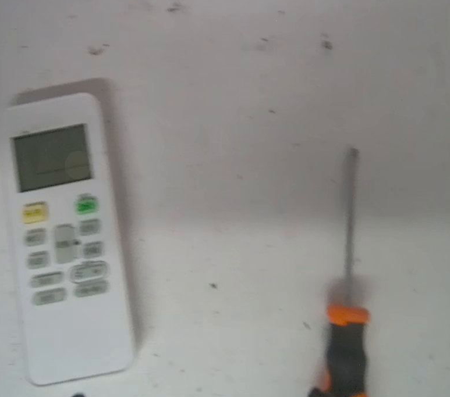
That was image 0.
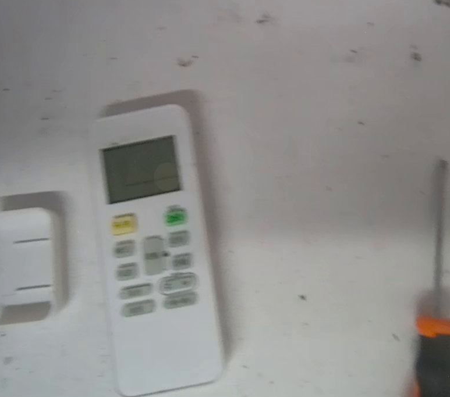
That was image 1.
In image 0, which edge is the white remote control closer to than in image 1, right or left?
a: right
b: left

b

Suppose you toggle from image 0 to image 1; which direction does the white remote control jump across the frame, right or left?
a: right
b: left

a

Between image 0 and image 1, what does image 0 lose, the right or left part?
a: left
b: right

a

